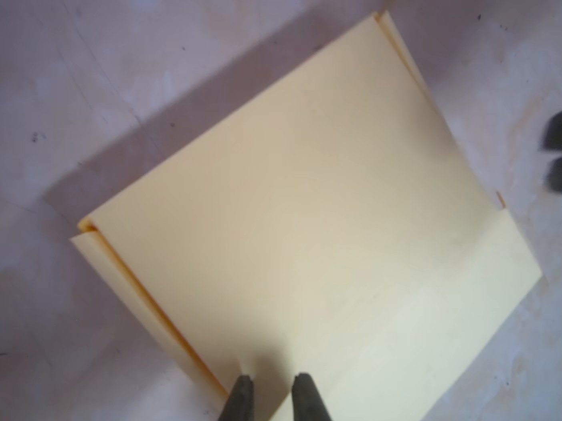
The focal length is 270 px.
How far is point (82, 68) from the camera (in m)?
0.12
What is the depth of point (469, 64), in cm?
18.9
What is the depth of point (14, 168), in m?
0.12
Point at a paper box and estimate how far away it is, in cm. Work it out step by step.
Location: (321, 249)
Edge pixels: (177, 364), (479, 181)
Apparent size = √((479 − 177)² + (364 − 181)²) = 353 px
Physical size ≈ 15.0 cm
Depth = focal length × physical size ÷ apparent size = 270 × 15.0 ÷ 353 = 11.5 cm
